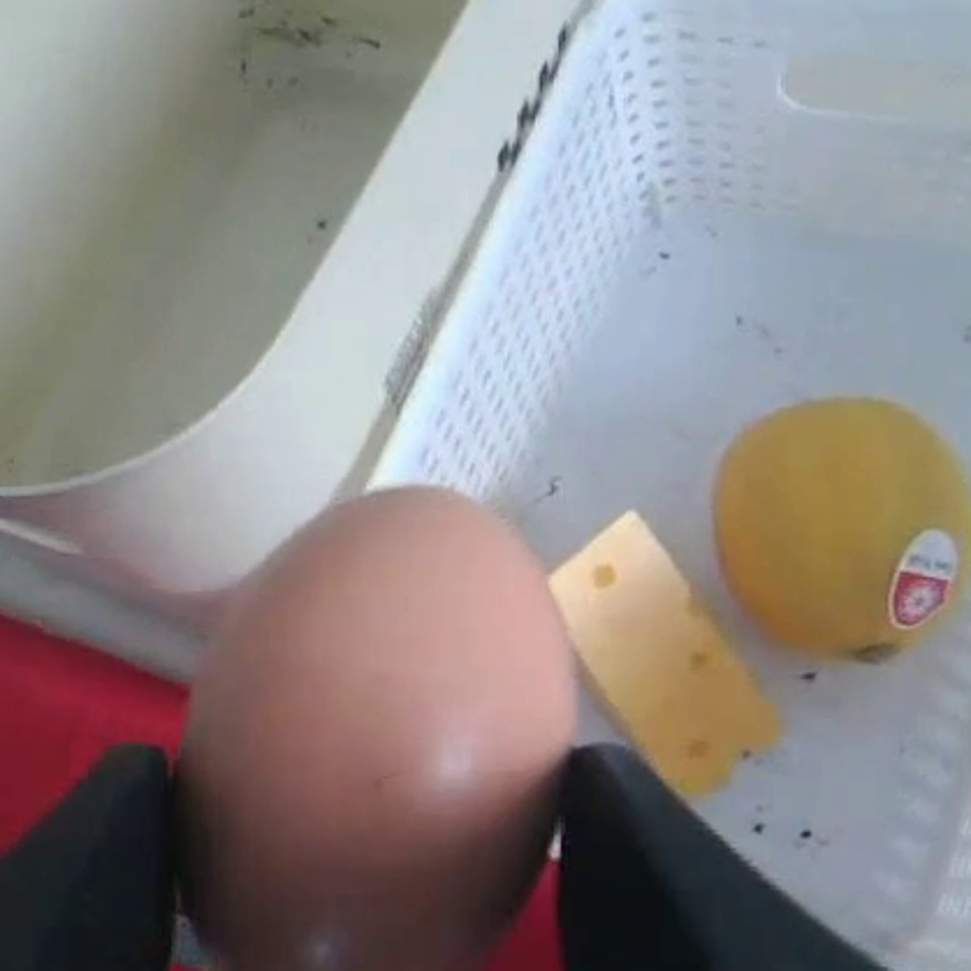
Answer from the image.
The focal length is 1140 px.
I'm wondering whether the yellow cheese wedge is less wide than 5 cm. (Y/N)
Y
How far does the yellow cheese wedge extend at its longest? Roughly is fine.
The length of the yellow cheese wedge is about 7 cm.
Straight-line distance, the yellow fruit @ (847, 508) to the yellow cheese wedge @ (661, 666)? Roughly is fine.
From the yellow fruit @ (847, 508) to the yellow cheese wedge @ (661, 666) it is 6 cm.
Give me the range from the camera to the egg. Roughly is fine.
From the viewpoint of this photo, the egg is 11 cm away.
